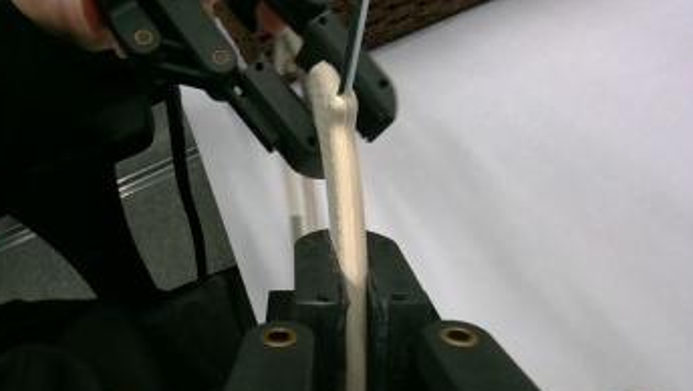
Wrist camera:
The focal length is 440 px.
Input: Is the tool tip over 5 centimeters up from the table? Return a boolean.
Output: True.
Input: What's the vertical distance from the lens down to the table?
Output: 19.2 centimeters.
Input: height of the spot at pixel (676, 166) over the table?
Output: 0.0 centimeters.
